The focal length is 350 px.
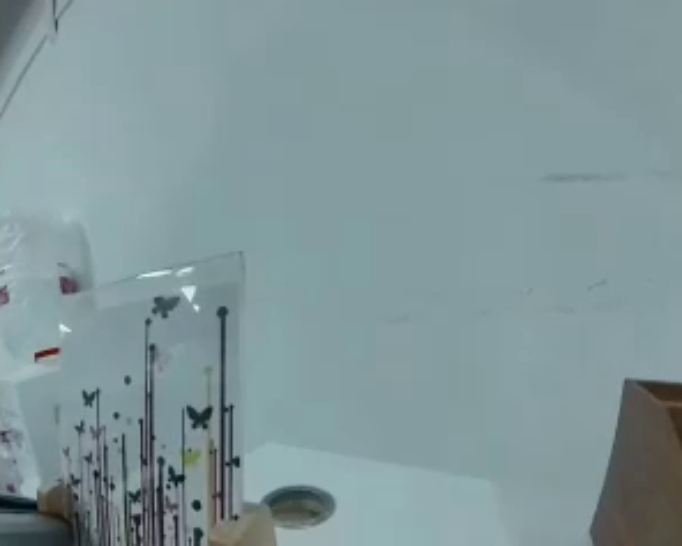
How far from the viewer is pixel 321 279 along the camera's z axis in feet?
1.93

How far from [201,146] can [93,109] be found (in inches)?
19.79

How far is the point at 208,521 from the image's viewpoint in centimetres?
8.0

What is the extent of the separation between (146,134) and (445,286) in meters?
0.73

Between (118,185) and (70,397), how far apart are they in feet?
2.94

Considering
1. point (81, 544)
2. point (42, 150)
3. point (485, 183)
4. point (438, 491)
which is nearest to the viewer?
point (81, 544)

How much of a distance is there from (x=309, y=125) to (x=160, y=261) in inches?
17.49

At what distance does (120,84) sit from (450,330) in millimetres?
968

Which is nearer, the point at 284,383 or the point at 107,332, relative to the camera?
the point at 107,332

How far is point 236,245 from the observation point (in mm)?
662

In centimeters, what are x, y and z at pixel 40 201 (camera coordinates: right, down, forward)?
(-106.6, -35.9, 104.2)

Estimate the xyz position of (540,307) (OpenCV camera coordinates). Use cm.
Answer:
(26.1, 3.1, 46.2)

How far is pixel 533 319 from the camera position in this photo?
1.523 ft

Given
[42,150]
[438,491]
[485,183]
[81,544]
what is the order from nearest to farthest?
[81,544] < [438,491] < [485,183] < [42,150]

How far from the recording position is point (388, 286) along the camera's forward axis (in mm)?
545

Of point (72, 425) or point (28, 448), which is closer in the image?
point (72, 425)

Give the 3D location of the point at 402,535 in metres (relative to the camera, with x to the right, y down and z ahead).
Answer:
(0.057, 0.184, 0.213)

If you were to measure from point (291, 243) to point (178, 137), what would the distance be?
37.5 centimetres

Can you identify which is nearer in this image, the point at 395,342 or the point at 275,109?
the point at 395,342

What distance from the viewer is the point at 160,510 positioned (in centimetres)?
8.3

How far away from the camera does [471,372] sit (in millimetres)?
490

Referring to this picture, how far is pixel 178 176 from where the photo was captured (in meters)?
0.72

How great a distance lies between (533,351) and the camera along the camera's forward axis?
461 mm
